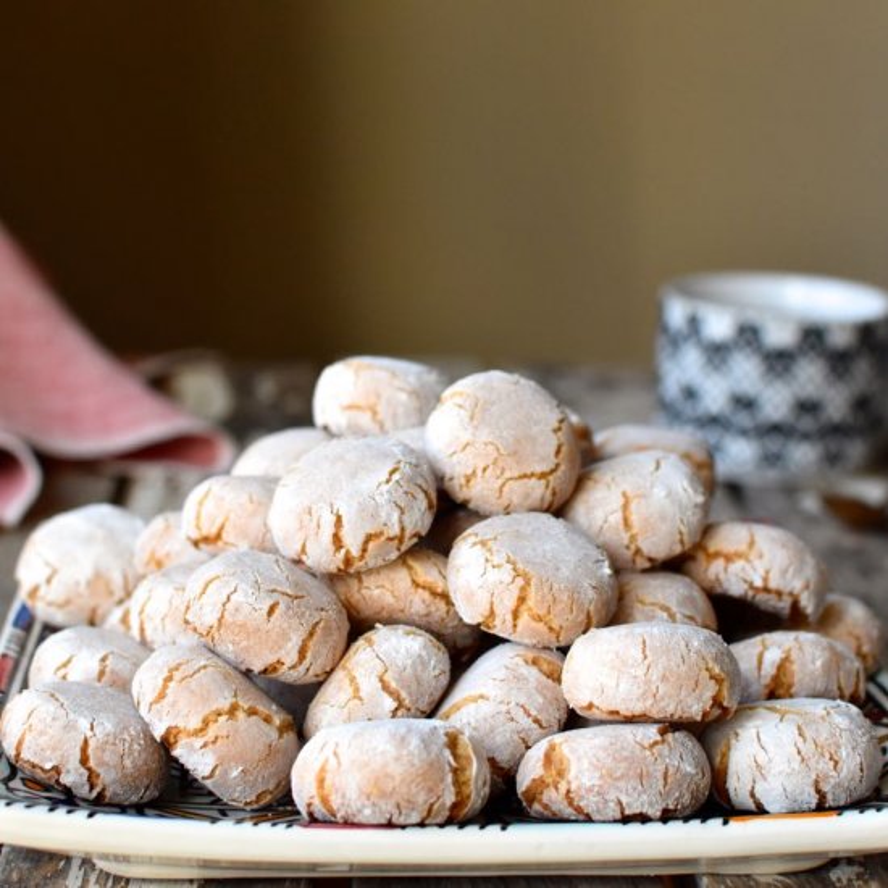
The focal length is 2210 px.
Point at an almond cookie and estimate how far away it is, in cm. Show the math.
Location: (391, 774)
Opposite edges: (293, 775), (488, 774)
Size in pixels = √((488 - 293)² + (775 - 774)²) = 195 px
Actual size ≈ 4.1 cm
Distance = focal length × actual size / size in pixels = 2210 × 4.1 / 195 = 46.5 cm
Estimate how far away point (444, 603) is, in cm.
52.1
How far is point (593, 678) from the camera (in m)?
0.483
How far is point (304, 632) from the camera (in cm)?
49.6
